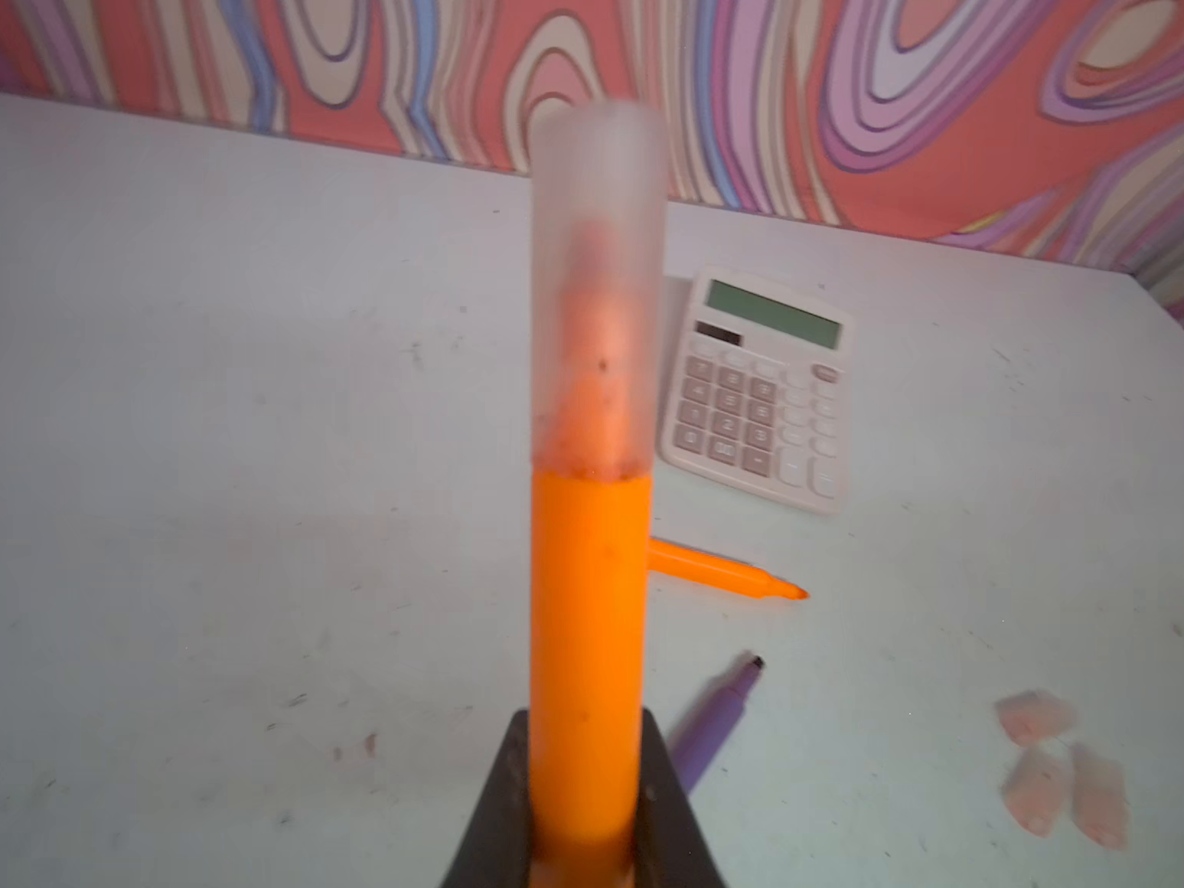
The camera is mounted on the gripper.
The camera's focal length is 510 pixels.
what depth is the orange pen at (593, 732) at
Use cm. 6.1 cm
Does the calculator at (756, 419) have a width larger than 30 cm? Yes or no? No
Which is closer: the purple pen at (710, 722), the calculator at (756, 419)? The purple pen
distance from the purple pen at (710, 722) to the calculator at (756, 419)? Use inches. 6.7 in
